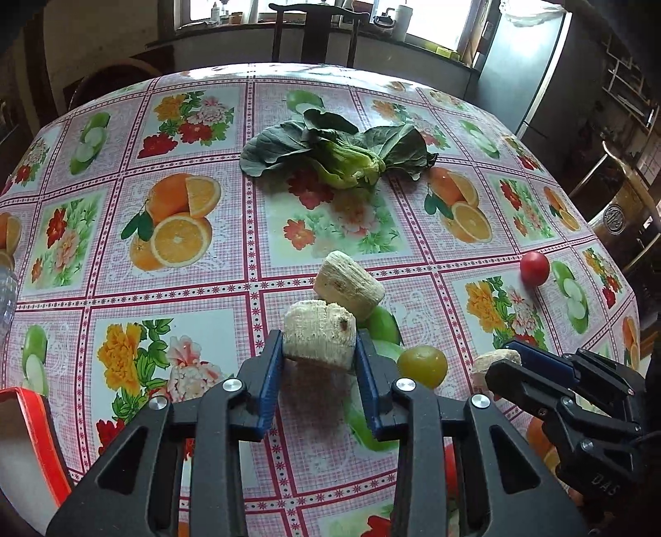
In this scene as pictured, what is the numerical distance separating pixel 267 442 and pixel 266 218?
0.459 feet

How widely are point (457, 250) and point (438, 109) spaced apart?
24.9cm

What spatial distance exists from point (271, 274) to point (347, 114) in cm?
20.4

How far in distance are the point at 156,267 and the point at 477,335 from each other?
8.77 inches

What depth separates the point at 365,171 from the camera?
0.582ft

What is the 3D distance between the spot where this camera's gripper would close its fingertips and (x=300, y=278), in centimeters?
4.0

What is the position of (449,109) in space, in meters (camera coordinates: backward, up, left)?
(-0.294, 0.248, -0.201)

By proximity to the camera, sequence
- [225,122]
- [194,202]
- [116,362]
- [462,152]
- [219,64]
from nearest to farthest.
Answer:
[116,362] → [194,202] → [225,122] → [462,152] → [219,64]

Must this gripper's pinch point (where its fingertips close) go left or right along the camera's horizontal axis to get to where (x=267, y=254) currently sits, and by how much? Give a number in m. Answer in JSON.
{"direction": "left", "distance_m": 0.032}

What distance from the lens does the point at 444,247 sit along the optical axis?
0.183m

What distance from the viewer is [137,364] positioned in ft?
0.362

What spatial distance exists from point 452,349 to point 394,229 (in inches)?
3.79

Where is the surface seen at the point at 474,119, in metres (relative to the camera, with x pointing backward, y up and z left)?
(-0.300, 0.244, -0.253)

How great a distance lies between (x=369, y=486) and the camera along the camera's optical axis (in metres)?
0.094

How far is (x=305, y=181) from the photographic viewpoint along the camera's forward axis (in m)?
0.194

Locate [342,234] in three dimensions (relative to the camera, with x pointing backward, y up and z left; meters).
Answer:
(-0.175, 0.025, -0.017)

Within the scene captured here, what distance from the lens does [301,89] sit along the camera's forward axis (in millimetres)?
239

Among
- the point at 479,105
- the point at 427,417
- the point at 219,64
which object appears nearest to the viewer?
the point at 427,417

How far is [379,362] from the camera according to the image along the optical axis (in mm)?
92

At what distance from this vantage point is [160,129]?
18.9 centimetres

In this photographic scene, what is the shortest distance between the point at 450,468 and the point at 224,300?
15.6cm

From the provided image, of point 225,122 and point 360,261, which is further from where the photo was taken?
point 225,122

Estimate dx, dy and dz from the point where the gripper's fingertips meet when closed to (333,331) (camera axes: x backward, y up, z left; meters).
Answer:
(0.027, 0.010, -0.007)

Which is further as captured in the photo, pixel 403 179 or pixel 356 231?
pixel 403 179

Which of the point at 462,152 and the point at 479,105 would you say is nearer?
the point at 462,152

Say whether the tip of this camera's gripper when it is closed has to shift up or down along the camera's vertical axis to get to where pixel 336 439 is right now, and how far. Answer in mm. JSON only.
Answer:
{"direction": "down", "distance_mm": 50}

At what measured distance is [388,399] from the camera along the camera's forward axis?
0.239 ft
